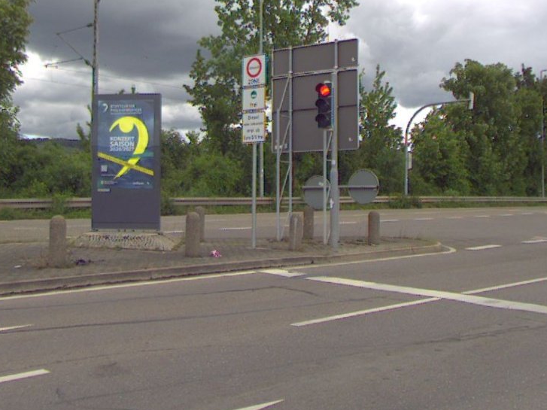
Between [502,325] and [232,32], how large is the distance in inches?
1215

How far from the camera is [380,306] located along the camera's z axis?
874 centimetres

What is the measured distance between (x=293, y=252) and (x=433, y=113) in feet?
138

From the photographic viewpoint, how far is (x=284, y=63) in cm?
1735

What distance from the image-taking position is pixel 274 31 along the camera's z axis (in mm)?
37141

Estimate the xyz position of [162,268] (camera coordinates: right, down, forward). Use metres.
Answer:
(-1.68, 0.91, 10.99)

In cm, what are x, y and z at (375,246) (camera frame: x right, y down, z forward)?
(200, 79, 1527)

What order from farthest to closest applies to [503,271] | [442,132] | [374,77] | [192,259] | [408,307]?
[442,132] → [374,77] → [503,271] → [192,259] → [408,307]

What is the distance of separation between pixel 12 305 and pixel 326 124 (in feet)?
28.6

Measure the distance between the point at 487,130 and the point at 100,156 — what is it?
45.8 metres

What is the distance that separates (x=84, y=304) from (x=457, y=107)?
161 ft

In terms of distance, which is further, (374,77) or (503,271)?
(374,77)

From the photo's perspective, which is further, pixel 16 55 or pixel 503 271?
pixel 16 55

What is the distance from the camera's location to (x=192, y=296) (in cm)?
914

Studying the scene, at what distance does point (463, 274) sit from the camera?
1191 centimetres

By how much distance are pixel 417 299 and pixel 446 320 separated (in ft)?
3.93

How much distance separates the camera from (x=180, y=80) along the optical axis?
3495 cm

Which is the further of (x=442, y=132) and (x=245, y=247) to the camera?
(x=442, y=132)

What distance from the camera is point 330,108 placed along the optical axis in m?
16.5

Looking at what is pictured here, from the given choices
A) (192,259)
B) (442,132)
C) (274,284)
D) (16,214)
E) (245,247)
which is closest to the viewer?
(274,284)

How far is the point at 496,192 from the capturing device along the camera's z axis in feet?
188

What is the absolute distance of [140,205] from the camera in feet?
47.7

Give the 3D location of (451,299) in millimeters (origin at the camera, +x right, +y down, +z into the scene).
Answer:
(2165, 1111, 9469)
